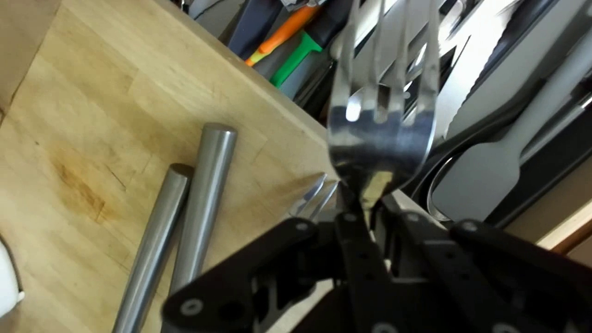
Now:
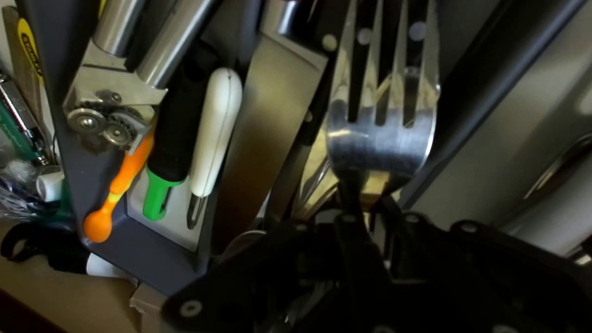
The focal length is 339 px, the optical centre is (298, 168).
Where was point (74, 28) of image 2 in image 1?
out of view
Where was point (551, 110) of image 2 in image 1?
[579, 14]
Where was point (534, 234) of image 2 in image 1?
[576, 64]
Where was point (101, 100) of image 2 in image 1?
out of view
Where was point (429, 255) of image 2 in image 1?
on the gripper
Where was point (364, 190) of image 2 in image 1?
moved
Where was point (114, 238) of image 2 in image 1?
hidden
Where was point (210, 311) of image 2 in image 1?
on the gripper
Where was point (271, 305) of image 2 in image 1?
on the gripper
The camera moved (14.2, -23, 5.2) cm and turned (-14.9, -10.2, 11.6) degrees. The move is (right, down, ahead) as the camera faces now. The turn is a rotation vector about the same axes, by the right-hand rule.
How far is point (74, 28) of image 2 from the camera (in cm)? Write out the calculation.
Match in image 1: out of view, so can't triangulate
Estimated depth ~ 19.2 cm
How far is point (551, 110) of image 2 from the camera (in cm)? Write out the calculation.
Match in image 1: (579, 14)
Lens distortion: small
With the camera's turn undone = (579, 14) rotated by (14.9, 10.2, -11.6) degrees = (721, -255)
Disparity in y = -255 - 110 = -365 px
Pixels from centre = -255 - 168 = -423 px
Depth = (focal length * move down - pixels from centre * move ahead) / disparity = (339 * (-23) - (-423) * 5.2) / (-365) = (-7797 - (-2199.6)) / (-365) = -5597.4 / (-365) = 15.3 cm
